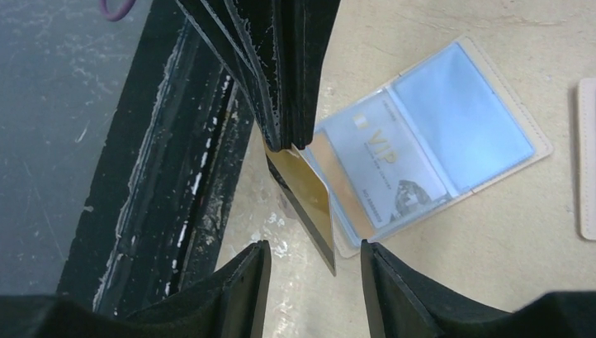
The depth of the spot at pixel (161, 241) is 0.31 metres.
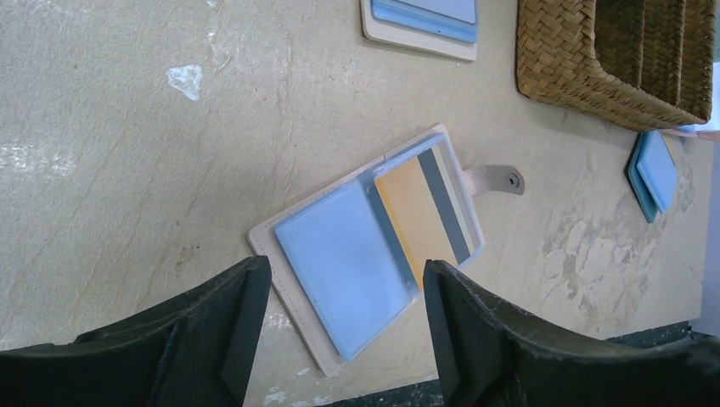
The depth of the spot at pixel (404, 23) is 0.24 metres.
